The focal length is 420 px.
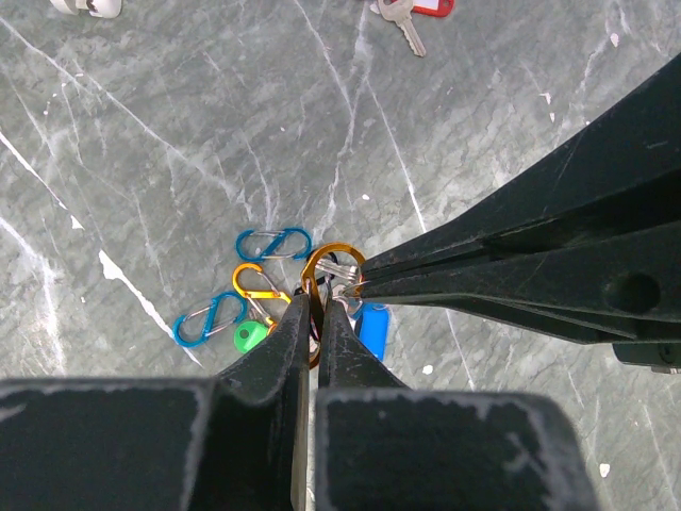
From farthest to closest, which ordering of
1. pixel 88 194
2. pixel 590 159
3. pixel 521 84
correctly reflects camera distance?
1. pixel 521 84
2. pixel 88 194
3. pixel 590 159

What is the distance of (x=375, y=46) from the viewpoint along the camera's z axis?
0.997 feet

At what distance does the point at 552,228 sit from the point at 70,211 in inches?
11.39

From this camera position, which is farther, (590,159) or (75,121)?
(75,121)

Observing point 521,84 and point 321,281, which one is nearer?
point 321,281

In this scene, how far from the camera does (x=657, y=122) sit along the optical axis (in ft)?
0.252

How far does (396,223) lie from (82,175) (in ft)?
0.707

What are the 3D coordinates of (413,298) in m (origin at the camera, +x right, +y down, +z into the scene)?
(0.022, 0.012, 0.126)

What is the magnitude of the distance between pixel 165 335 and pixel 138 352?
0.020 meters

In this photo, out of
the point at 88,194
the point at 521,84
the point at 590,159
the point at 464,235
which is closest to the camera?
the point at 590,159

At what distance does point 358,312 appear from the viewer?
0.285m

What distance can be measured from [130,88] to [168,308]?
15.1 centimetres

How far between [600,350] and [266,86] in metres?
0.317

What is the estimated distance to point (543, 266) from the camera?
94mm

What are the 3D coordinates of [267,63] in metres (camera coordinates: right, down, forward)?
(-0.051, -0.138, 0.293)

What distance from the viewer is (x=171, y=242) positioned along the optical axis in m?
0.280

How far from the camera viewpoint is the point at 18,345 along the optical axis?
10.46 inches

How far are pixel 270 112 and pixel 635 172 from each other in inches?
9.95

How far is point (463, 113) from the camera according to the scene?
310 millimetres

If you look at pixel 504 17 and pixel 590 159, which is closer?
pixel 590 159

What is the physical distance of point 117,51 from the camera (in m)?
0.281

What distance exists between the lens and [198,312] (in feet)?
0.917

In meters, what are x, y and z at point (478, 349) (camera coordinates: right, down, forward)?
(0.102, 0.067, 0.304)
